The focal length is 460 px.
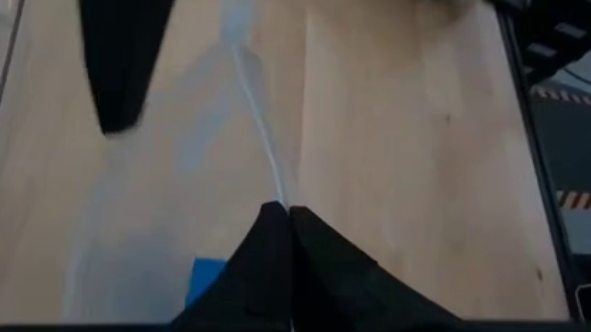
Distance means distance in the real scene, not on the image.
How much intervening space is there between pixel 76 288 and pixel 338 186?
20.2 cm

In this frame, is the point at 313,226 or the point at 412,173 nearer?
the point at 313,226

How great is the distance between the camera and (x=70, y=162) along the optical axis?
28.4 cm

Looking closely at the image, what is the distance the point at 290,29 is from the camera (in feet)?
1.373

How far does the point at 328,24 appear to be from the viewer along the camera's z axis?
1.454 feet

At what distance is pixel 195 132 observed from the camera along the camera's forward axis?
33.3 centimetres

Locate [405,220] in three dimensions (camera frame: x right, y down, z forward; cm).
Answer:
(8.6, 4.3, 37.9)

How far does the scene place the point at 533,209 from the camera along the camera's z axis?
447 millimetres

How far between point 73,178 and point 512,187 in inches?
14.92

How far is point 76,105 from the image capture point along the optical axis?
0.989 ft

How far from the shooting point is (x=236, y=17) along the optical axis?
0.398m

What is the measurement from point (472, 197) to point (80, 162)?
1.062 feet

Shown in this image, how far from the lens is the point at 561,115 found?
1.775 m

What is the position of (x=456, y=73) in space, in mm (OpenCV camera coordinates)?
(165, -97, 491)

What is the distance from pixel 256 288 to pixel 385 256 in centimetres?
30.4

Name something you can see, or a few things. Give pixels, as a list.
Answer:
- clear bag (270,176)

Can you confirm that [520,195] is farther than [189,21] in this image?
Yes
